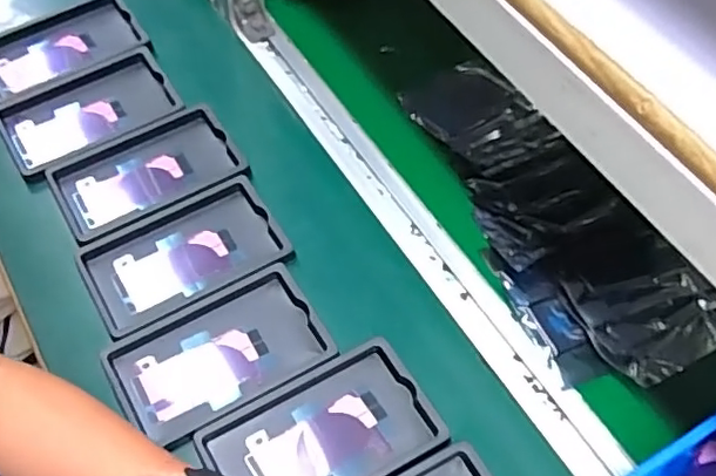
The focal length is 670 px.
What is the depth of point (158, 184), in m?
0.589
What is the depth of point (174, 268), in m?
0.549
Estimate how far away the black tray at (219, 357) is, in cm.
51.4
